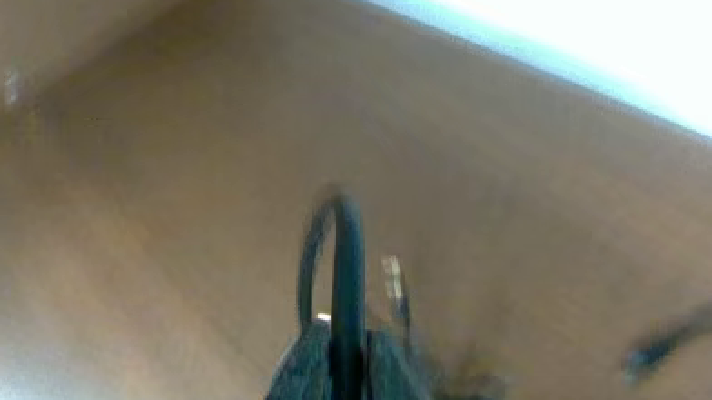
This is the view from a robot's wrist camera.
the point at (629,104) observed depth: 0.558 m.
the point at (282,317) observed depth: 0.499 m.
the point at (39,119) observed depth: 0.760 m.
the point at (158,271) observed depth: 0.557 m.
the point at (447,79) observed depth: 0.638 m.
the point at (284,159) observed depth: 0.614 m.
